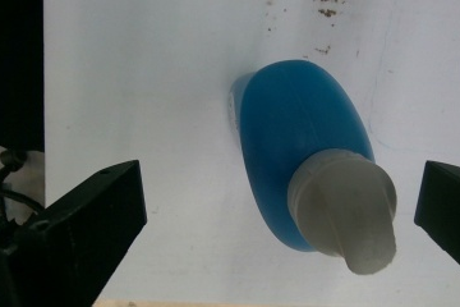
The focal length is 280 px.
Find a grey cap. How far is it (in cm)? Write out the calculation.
Pixel: (345, 211)
Edges: (294, 175), (393, 236)
Size in pixels = √((393 - 294)² + (236 - 175)²) = 116 px
True size ≈ 3.3 cm
Distance = focal length × true size / size in pixels = 280 × 3.3 / 116 = 8.0 cm
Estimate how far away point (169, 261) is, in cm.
28.5
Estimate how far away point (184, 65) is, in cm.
24.8
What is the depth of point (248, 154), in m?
0.11
